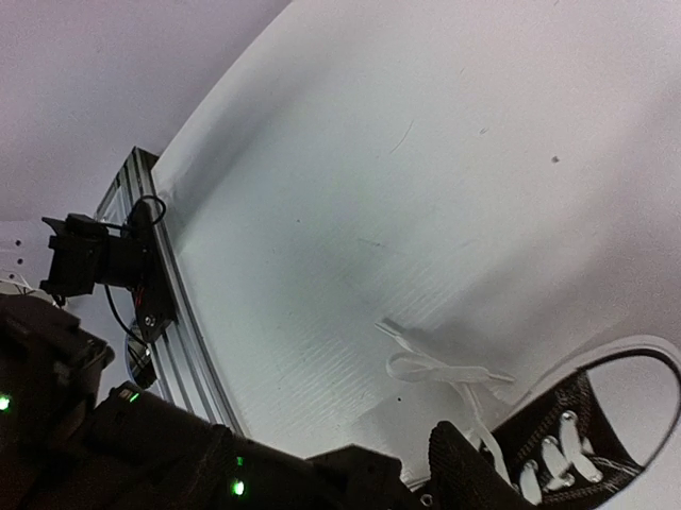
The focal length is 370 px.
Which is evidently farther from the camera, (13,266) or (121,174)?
(121,174)

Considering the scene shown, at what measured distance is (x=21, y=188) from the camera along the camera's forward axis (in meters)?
0.43

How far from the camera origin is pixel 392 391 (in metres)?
0.25

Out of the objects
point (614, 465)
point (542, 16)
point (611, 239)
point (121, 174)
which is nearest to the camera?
point (614, 465)

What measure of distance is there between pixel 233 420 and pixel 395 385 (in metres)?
0.18

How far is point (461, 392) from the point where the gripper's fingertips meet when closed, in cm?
15.9

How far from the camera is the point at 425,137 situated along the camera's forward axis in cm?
27.2

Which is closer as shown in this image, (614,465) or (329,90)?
(614,465)

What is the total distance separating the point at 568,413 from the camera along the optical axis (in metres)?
0.15

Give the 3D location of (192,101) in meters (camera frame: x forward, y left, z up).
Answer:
(0.487, 0.210, 0.230)

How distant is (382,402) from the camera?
0.826 ft

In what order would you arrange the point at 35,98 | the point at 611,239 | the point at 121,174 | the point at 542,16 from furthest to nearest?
the point at 121,174
the point at 35,98
the point at 542,16
the point at 611,239

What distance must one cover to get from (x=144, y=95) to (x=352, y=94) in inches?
12.57

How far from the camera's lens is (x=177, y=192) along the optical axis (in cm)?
45.5

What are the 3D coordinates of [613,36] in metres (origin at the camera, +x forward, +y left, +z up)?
(0.193, -0.220, 0.172)

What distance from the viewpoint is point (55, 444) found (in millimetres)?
100

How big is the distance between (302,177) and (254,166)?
7.2 cm

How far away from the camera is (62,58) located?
0.33 m

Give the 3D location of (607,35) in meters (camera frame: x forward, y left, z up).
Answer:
(0.196, -0.215, 0.173)

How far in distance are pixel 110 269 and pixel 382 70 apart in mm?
365

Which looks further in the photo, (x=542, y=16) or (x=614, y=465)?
(x=542, y=16)

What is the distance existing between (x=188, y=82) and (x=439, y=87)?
366mm

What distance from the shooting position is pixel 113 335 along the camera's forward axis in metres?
0.47

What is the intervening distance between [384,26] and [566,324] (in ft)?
1.03

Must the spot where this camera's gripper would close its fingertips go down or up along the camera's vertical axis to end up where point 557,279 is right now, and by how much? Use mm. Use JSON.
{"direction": "up", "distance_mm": 36}

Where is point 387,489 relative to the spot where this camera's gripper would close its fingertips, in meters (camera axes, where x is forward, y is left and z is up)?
(0.042, -0.021, -0.050)

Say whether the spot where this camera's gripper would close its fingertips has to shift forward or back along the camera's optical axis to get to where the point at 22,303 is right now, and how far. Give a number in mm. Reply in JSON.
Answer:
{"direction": "forward", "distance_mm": 28}
